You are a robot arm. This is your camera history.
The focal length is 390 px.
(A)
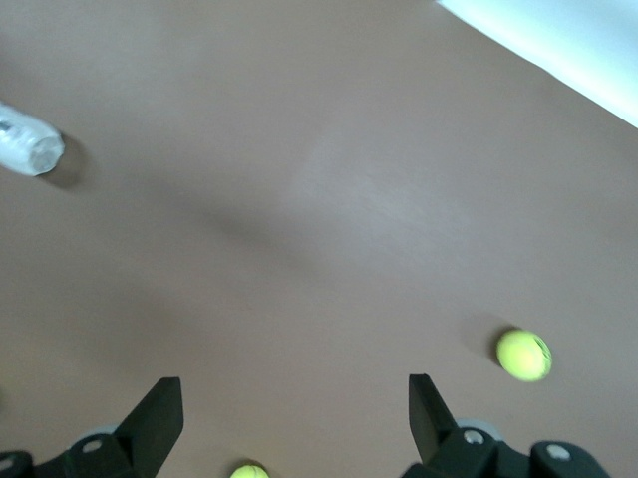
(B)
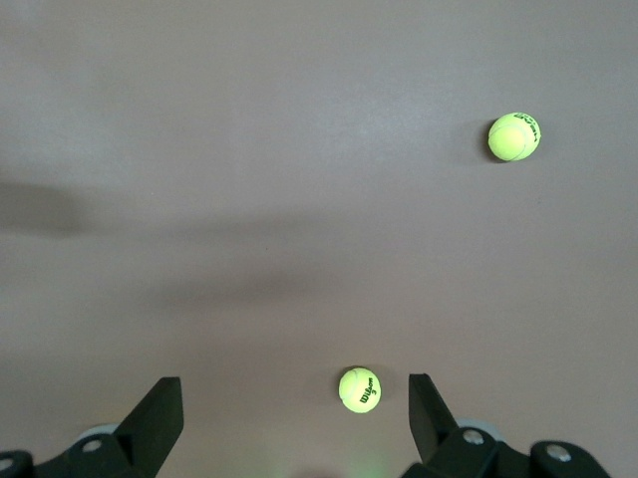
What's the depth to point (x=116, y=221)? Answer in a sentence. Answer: The z-distance from the camera to point (x=116, y=221) is 614 millimeters.
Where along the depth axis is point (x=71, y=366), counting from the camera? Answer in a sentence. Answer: The z-distance from the camera to point (x=71, y=366) is 662 millimeters.
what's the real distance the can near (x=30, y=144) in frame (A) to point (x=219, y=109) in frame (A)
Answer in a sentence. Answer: Taking depth into account, the can near (x=30, y=144) in frame (A) and point (x=219, y=109) in frame (A) are 253 millimeters apart.
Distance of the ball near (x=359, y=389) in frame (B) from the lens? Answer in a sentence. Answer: Along the camera's viewing axis, the ball near (x=359, y=389) in frame (B) is 604 millimeters out.
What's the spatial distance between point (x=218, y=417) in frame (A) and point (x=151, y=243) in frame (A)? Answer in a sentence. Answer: The segment joining point (x=218, y=417) in frame (A) and point (x=151, y=243) in frame (A) has a length of 287 millimeters.
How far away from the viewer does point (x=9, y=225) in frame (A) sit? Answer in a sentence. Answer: As far as I can tell, point (x=9, y=225) in frame (A) is 570 millimeters from the camera.
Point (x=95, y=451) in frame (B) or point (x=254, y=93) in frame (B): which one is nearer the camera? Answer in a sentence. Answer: In the comparison between point (x=95, y=451) in frame (B) and point (x=254, y=93) in frame (B), the closer to the camera is point (x=95, y=451) in frame (B).
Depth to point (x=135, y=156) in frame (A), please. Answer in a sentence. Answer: Seen from the camera, point (x=135, y=156) in frame (A) lies at a depth of 559 millimeters.
